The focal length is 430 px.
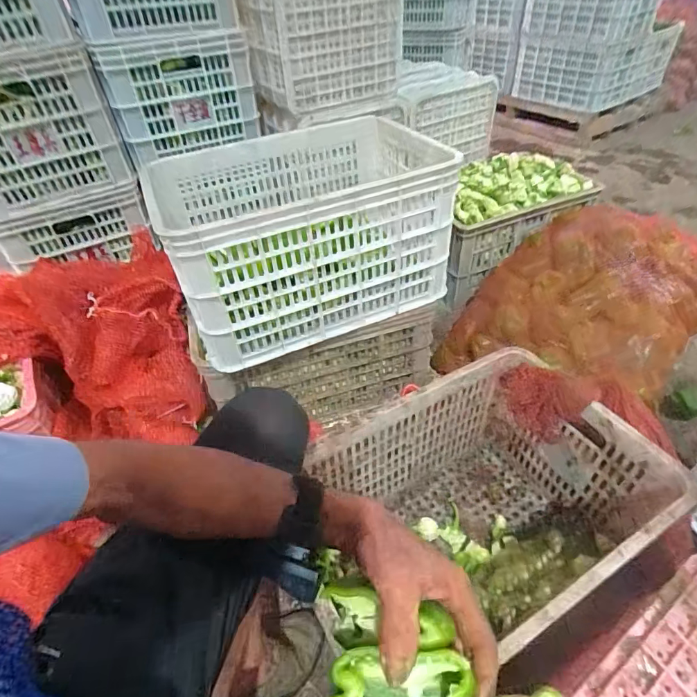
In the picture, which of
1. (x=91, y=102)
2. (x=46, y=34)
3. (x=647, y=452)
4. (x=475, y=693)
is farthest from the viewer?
(x=91, y=102)

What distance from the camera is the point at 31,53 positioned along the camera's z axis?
774 mm

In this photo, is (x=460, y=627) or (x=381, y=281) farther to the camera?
(x=381, y=281)

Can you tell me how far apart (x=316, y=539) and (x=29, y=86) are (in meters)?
0.962

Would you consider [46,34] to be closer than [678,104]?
Yes

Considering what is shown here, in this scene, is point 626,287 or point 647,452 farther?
point 626,287

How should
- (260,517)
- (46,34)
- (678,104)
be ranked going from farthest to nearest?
(678,104)
(46,34)
(260,517)

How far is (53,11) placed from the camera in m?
0.786

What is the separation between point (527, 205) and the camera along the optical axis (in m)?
1.126

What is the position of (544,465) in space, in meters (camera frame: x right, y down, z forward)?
(0.391, 0.232, 0.854)

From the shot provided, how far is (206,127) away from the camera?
98.7 cm

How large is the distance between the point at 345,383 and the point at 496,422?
0.334 metres

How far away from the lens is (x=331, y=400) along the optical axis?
3.254 ft

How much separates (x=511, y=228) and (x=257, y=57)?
2.384 ft

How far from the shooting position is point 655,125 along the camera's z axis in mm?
1186

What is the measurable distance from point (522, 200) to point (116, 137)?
3.226 ft

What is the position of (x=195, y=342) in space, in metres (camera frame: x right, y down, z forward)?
(-0.314, -0.012, 0.877)

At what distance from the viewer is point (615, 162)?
1.279m

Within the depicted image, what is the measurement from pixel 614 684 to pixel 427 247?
664 mm

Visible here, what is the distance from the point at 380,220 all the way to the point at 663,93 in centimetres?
97.6

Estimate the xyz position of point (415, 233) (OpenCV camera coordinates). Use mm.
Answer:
(121, -207, 775)

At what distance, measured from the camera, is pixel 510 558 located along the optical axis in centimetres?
73.8

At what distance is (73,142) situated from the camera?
88.6cm
